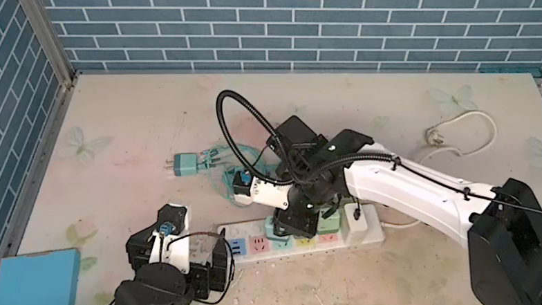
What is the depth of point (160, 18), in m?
1.159
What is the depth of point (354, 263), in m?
0.932
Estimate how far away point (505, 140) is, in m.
1.108
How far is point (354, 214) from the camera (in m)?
0.892
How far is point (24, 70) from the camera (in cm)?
109.3
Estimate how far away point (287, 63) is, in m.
1.270
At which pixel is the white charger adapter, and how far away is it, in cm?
(359, 229), 88.4 cm
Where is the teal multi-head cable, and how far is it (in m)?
(235, 155), 0.781 m
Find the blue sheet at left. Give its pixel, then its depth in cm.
(32, 304), 85.0 cm
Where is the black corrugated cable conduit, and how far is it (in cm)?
(225, 93), 74.6 cm
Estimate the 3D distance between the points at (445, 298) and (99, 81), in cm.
91.1
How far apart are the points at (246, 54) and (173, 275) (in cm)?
74.6
